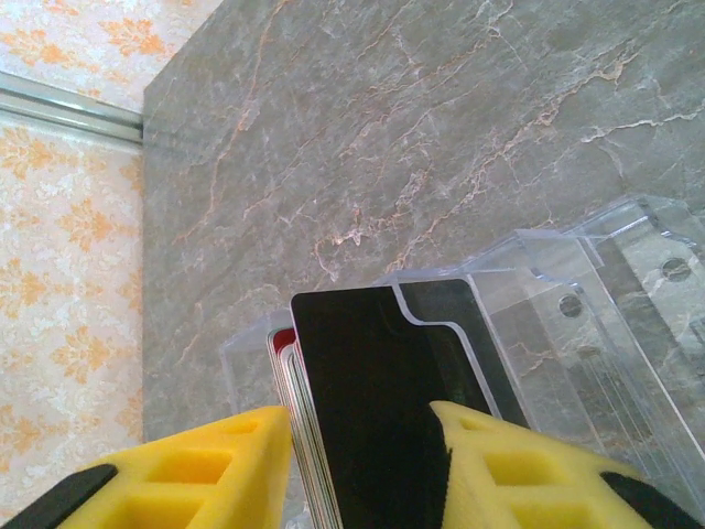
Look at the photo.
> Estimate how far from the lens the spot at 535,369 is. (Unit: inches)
6.1
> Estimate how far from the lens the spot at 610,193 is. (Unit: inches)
5.5
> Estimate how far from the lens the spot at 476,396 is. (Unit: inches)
4.3
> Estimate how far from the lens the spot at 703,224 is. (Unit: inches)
4.9
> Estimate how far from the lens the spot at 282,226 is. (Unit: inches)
10.6
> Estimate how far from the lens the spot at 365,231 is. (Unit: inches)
8.6
